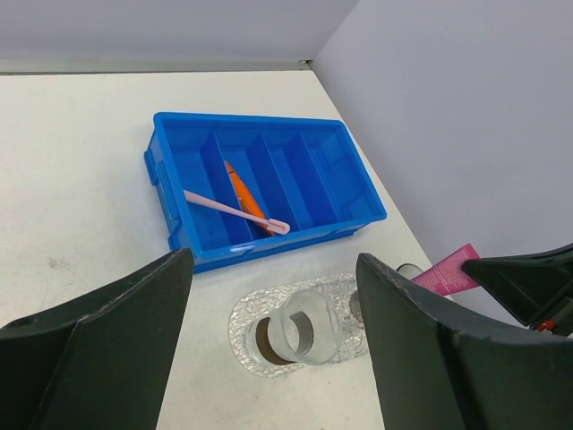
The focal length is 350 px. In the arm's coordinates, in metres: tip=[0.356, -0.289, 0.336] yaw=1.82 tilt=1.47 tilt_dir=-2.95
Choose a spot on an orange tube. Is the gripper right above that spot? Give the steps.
Orange tube: pixel (247, 202)
Spot straight below the gripper: (128, 367)
Error right in the picture ≈ 0.104 m
Error up in the picture ≈ 0.233 m
Picture right, in the arm's axes = (cos(yaw), sin(yaw)) = (cos(1.82), sin(1.82)) = (-0.247, 0.969)
Picture up, in the arm's axes = (-sin(yaw), cos(yaw)) = (-0.969, -0.247)
Move = error right × picture right + error up × picture up = 0.104 × (-0.247, 0.969) + 0.233 × (-0.969, -0.247) = (-0.251, 0.043) m
New position = tip + move = (0.356, -0.289) + (-0.251, 0.043) = (0.105, -0.246) m
Distance to move = √((-0.251)² + 0.043²) = 0.255 m
Lined up (within 0.02 m)? 0.255 ≥ 0.02, so no
